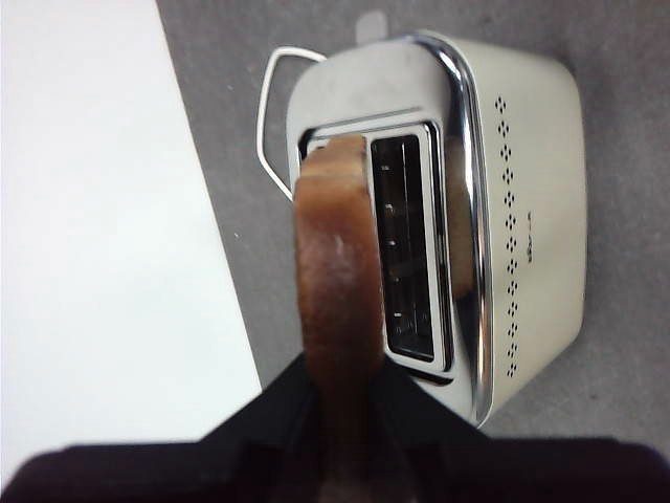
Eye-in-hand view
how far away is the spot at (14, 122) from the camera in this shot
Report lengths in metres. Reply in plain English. I'd say 0.607 m.
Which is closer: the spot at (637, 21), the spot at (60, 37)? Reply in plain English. The spot at (637, 21) is in front.
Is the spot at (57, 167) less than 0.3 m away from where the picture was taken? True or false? false
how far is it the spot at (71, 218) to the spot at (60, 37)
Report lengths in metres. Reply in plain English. 0.249 m or so.
